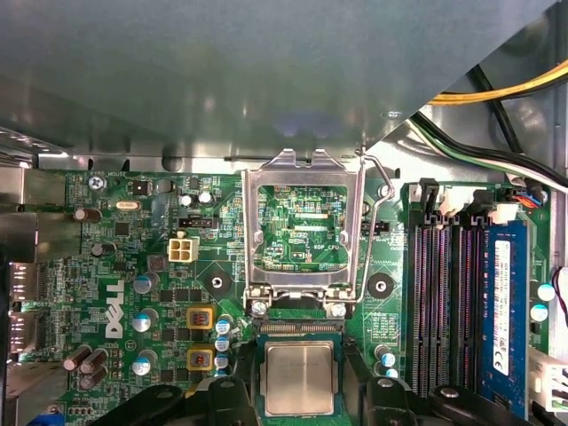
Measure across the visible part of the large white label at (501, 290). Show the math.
Actual size ≈ 5.3 cm
Edges: (501, 240), (501, 372)
Size in the image = 372 - 240 = 132 px
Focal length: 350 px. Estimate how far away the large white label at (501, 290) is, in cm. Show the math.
Distance = focal length * actual size / size in the image = 350 * 5.3 / 132 = 14.1 cm
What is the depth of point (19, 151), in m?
0.15
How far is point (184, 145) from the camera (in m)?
0.14
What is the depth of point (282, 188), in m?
0.16
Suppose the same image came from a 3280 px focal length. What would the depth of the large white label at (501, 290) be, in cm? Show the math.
Distance = focal length * actual size / size in the image = 3280 * 5.3 / 132 = 131.7 cm
